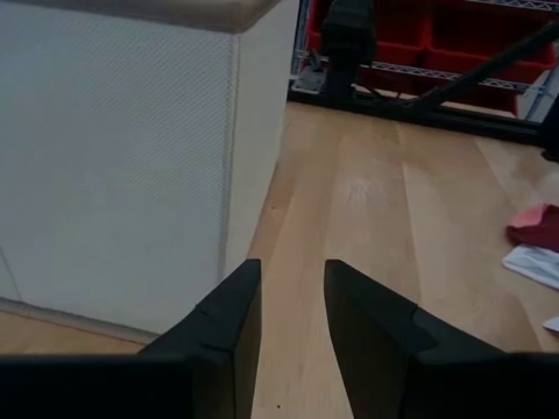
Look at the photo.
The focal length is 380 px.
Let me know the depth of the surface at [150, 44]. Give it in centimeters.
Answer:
13.9 cm
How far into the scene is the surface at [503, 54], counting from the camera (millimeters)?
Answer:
587 mm
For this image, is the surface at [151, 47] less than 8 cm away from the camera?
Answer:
nope
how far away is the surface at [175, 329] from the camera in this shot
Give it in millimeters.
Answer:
65 mm
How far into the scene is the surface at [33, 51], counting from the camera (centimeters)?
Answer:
14.6 cm
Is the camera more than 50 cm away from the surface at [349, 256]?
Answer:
nope
